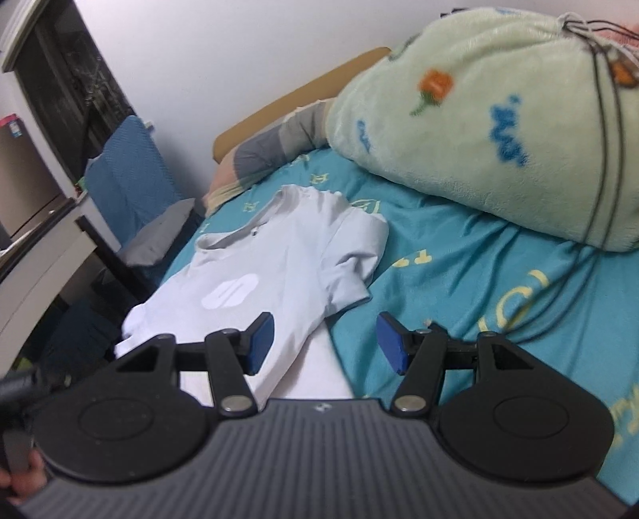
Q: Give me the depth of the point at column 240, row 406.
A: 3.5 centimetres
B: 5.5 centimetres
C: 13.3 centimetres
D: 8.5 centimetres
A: B
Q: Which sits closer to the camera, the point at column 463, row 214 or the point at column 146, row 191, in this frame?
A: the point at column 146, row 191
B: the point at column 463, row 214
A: B
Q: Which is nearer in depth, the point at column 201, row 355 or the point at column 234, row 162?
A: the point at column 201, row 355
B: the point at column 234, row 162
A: A
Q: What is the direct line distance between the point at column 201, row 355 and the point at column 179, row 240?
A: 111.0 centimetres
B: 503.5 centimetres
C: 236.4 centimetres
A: A
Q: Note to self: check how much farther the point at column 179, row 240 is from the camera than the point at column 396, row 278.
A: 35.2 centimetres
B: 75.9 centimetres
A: B
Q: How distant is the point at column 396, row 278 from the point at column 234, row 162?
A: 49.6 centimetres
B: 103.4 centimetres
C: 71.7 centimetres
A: C
